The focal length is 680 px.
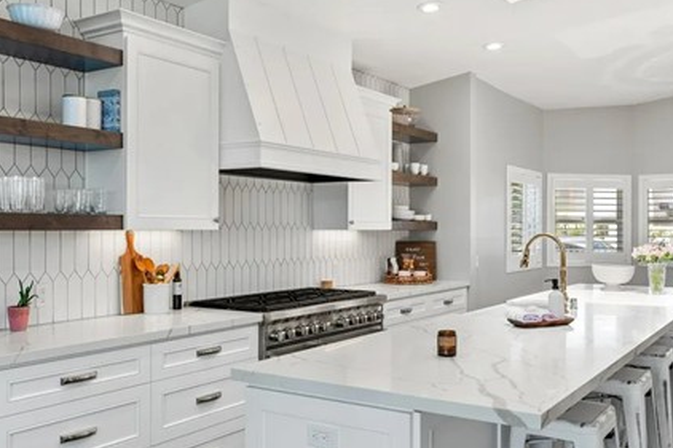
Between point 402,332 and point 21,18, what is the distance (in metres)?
2.11

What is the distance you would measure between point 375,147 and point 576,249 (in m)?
3.77

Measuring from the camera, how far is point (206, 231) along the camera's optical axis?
4.15 m

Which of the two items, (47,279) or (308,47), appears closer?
(47,279)

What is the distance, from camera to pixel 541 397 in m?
1.78

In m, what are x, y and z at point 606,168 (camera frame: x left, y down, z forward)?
(-3.07, -0.64, 7.53)

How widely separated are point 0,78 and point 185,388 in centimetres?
163

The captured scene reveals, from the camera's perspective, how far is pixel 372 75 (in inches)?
226

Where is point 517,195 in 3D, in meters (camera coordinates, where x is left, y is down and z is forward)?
(-1.86, -0.30, 6.88)

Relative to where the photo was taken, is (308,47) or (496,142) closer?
(308,47)

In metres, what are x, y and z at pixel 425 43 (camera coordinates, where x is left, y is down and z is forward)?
(-0.67, -1.36, 5.10)

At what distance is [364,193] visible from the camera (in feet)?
16.6

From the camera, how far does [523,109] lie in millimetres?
7131

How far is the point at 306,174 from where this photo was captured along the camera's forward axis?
14.5ft

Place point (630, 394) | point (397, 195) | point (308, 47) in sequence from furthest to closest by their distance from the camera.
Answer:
1. point (397, 195)
2. point (308, 47)
3. point (630, 394)

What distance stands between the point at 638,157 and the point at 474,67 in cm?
280

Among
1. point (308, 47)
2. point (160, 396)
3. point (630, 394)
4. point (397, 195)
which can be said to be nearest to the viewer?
point (630, 394)

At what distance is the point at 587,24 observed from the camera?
194 inches

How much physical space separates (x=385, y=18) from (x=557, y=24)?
1.34m

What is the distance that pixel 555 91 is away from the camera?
22.4 ft

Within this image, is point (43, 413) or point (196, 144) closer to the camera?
point (43, 413)

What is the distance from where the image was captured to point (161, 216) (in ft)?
11.5

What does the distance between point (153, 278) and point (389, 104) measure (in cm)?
247
